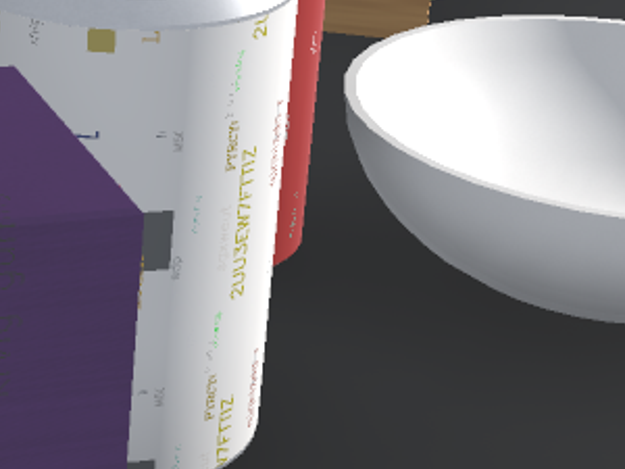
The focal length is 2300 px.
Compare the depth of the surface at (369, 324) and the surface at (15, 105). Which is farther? The surface at (369, 324)
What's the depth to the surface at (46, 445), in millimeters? 321 mm
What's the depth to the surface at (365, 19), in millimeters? 765 mm
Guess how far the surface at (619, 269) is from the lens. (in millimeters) 537 mm
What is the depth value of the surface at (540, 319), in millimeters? 579 mm
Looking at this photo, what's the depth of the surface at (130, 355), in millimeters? 321 mm
